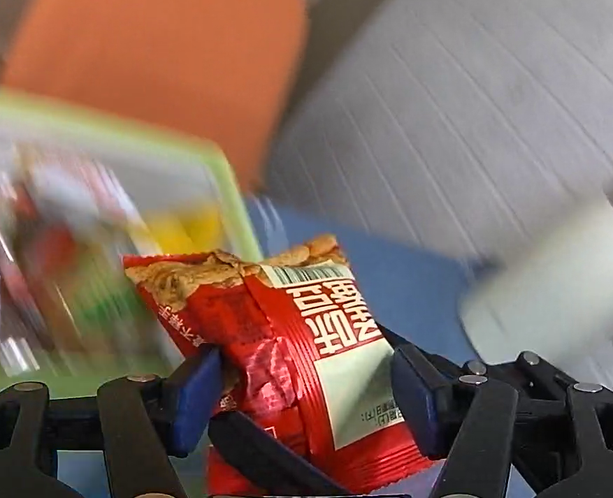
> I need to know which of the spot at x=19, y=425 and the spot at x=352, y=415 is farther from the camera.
The spot at x=352, y=415 is the farther one.
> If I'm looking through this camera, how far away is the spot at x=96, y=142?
Its depth is about 29.0 cm.
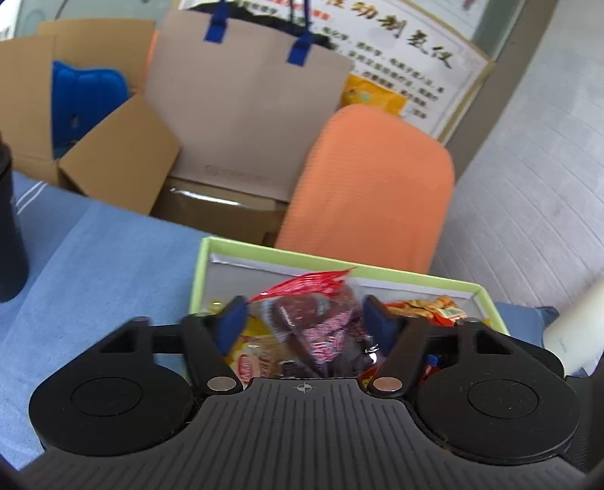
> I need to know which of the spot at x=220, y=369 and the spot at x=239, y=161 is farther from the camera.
The spot at x=239, y=161 is the farther one.
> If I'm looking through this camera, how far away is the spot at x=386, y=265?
Its depth is about 63.8 cm.
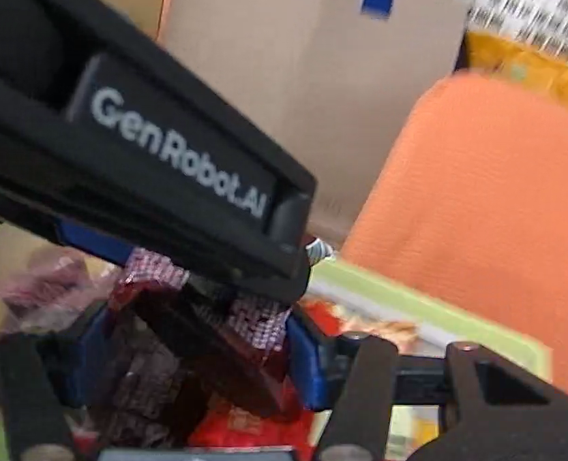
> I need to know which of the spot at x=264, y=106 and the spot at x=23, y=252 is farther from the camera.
The spot at x=264, y=106 is the farther one.
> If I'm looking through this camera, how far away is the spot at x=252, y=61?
Its depth is about 69.5 cm.
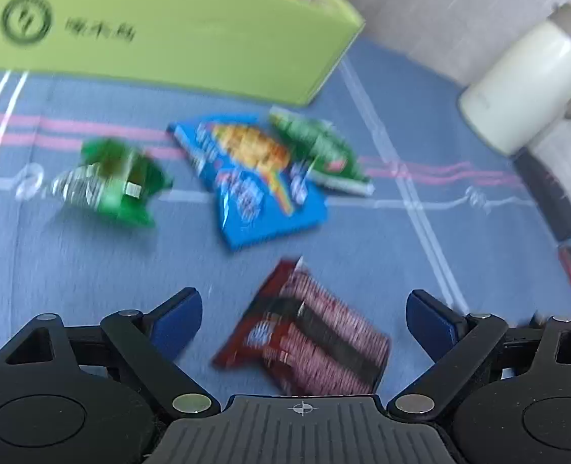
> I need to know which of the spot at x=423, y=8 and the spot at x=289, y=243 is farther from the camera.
The spot at x=423, y=8 is the farther one.
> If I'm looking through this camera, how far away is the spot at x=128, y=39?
Its depth is about 20.5 cm.
